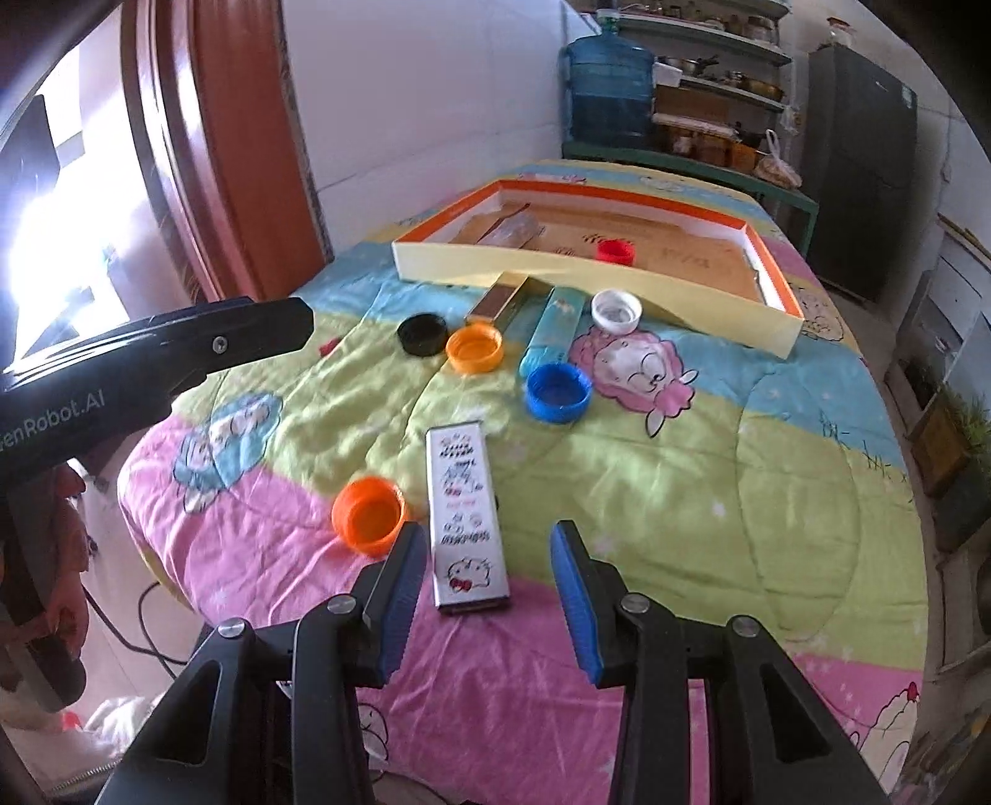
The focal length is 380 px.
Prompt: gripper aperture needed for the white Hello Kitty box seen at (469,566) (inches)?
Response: 0.9

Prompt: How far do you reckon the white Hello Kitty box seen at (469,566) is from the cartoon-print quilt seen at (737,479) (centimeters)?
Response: 12.4

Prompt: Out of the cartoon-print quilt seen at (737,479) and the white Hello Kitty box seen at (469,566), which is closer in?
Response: white Hello Kitty box

